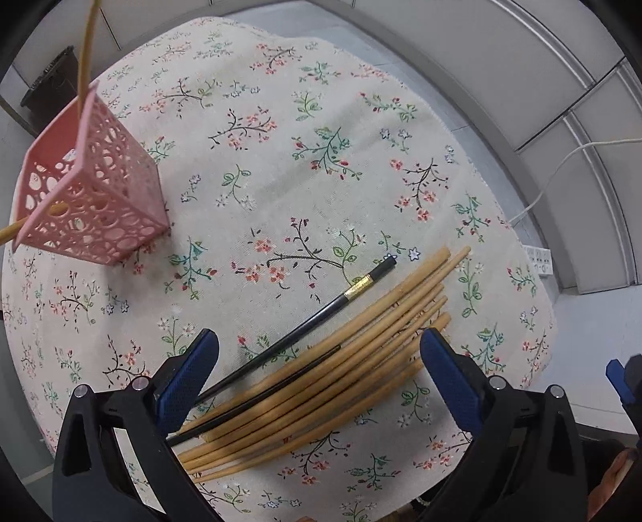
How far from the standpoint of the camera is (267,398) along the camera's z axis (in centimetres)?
14.0

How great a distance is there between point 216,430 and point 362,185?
0.204 meters

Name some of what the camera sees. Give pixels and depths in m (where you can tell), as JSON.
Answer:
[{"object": "dark waste bin", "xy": [48, 84]}, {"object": "pink perforated holder", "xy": [92, 201]}, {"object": "floral tablecloth", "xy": [281, 161], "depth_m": 0.168}]

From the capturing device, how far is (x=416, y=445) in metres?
0.140

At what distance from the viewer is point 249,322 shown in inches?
5.88

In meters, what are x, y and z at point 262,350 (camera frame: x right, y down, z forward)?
(-0.037, 0.056, 0.147)

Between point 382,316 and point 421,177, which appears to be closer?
point 382,316

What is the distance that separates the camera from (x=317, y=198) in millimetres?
168

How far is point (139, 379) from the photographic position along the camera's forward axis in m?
0.064

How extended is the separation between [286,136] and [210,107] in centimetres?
8.6

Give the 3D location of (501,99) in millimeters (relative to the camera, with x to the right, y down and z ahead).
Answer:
(438, -396, 377)

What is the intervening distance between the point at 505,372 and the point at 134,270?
316 millimetres

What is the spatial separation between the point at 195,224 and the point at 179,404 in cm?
12.5

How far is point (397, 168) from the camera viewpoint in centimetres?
17.8

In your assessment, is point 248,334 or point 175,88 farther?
point 175,88

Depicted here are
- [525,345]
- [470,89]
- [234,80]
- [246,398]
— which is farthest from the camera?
[470,89]

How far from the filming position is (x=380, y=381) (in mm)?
150

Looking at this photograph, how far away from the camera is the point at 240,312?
0.150m
